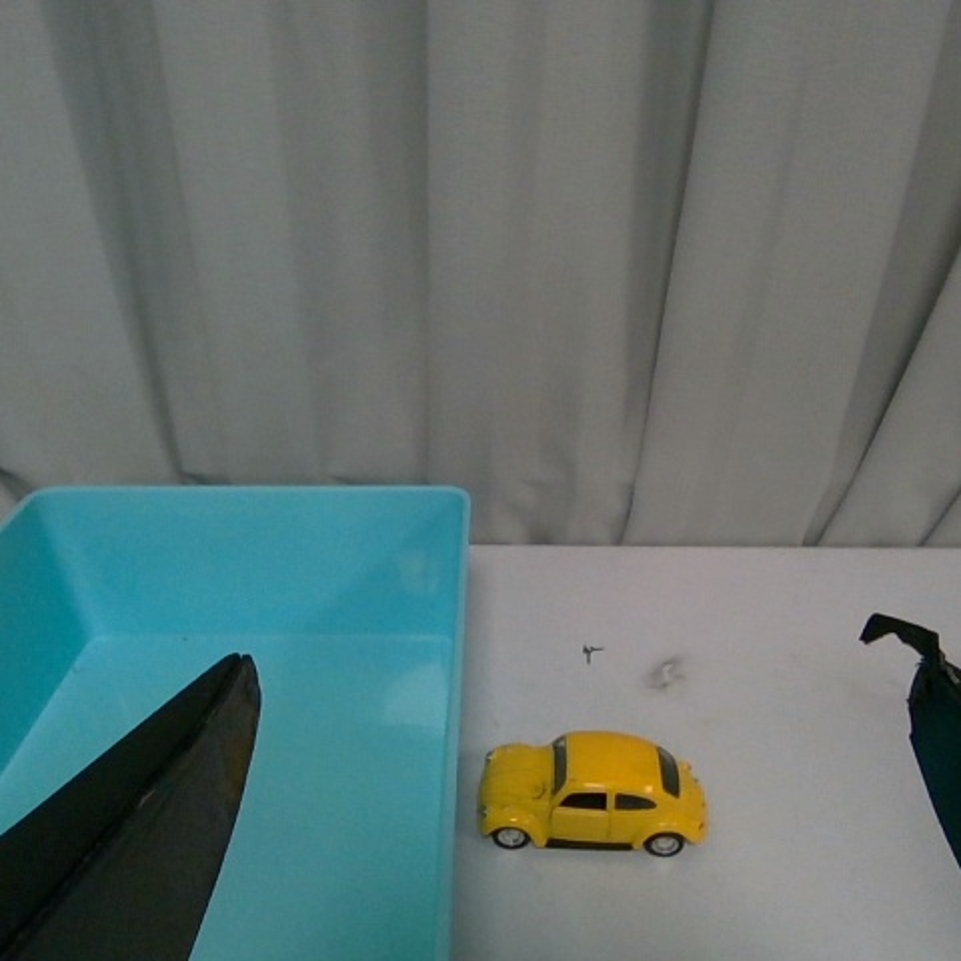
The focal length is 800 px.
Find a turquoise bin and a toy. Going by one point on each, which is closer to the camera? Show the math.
Turquoise bin: at (99, 601), depth ≈ 47.4 cm
Toy: at (597, 789), depth ≈ 35.1 cm
Comparison: 35.1 < 47.4
Answer: toy
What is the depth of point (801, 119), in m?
0.395
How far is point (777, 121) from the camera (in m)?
0.395
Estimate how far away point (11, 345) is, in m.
0.470
